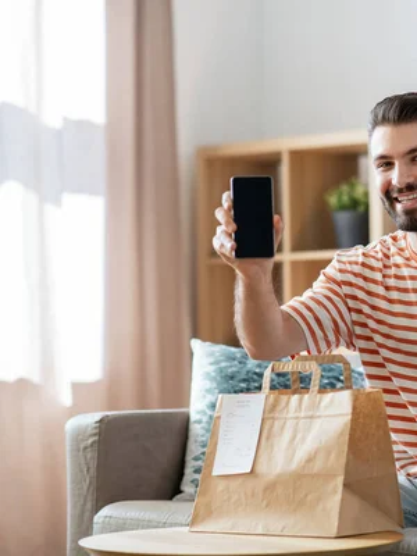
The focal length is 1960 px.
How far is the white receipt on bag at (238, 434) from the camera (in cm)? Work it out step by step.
Edge pixels: (241, 393), (235, 475)
Actual size ≈ 14.9 cm
Size in the image = √((241 − 235)² + (475 − 393)²) = 82 px
Distance from the camera = focal length × actual size ÷ size in the image = 1960 × 14.9 ÷ 82 = 356.1 cm
